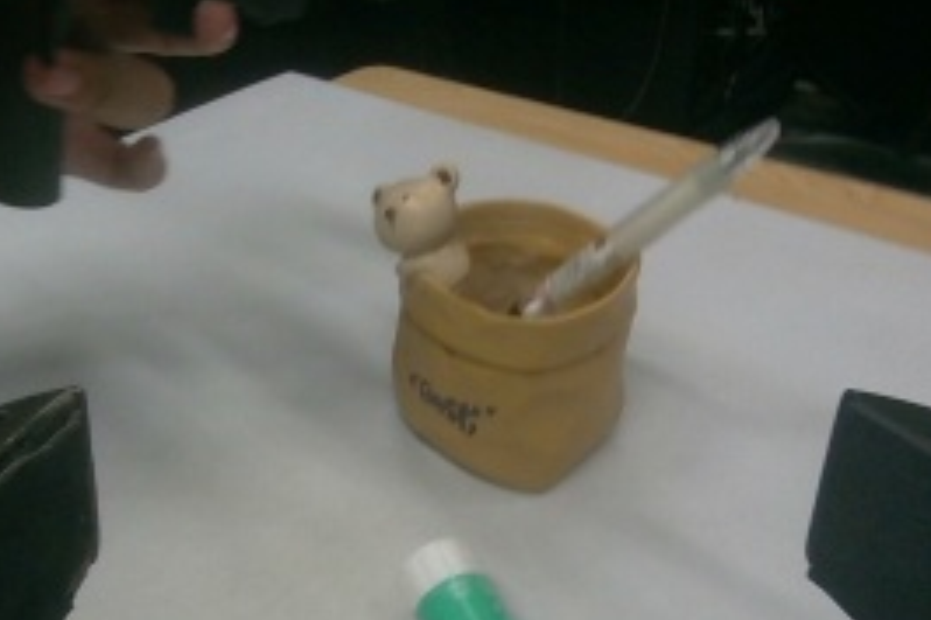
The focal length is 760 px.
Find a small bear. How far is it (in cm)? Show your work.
Position in the image: (414, 201)
Opposite edges: (376, 234), (456, 224)
Span in the image = √((456 - 376)² + (234 - 224)²) = 81 px
Actual span ≈ 2.5 cm
Depth = focal length · actual span / span in the image = 760 · 2.5 / 81 = 23.5 cm
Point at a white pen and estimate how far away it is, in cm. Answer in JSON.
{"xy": [712, 176], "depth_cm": 22.1}
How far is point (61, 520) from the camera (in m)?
0.078
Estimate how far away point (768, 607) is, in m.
0.226
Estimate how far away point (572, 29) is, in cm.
156.6
